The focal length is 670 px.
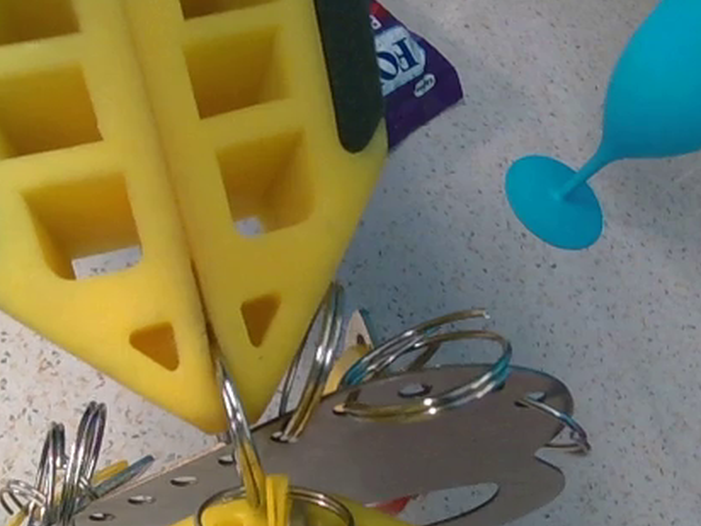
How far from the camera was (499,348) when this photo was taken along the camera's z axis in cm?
38.3

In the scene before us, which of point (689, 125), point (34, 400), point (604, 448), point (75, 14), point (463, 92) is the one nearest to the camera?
point (75, 14)

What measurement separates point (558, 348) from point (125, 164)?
369 mm

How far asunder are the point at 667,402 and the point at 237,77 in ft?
1.326

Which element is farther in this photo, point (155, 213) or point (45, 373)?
point (45, 373)

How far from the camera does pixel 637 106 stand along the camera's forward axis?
36.5cm

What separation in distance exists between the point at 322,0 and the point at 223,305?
3.5cm

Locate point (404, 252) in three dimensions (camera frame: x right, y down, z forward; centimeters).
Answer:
(3.0, -0.6, 39.5)

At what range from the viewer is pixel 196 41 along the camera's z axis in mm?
70

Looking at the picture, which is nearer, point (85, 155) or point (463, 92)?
point (85, 155)

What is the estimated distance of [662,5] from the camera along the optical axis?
346mm

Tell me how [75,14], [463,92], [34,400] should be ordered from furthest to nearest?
[463,92], [34,400], [75,14]

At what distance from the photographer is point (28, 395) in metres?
0.275

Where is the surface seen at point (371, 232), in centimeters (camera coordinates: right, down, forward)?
(1.2, -1.8, 39.3)

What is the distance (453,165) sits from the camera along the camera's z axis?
0.447 m

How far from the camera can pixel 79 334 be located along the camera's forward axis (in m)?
0.070

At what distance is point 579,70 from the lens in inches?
21.89

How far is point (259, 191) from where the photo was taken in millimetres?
86

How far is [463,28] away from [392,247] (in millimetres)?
227

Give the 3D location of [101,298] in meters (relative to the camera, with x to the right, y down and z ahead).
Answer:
(-0.027, 0.004, 0.070)

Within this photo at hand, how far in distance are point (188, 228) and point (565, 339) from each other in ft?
1.207

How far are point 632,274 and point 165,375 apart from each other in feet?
1.424

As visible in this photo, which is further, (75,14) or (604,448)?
(604,448)
